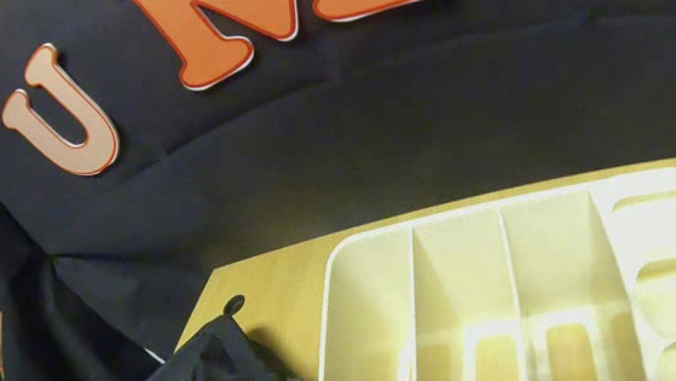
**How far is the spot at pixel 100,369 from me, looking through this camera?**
75.1cm.

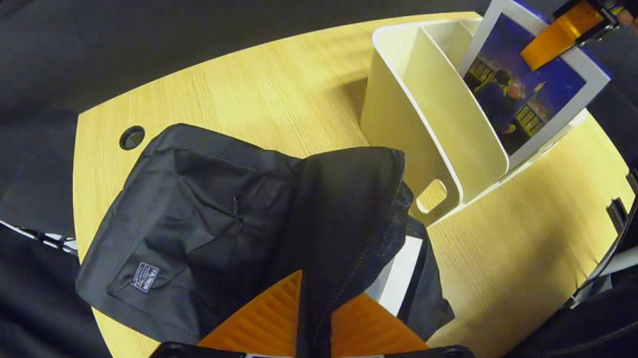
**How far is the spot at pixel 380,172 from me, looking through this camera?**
15.1cm.

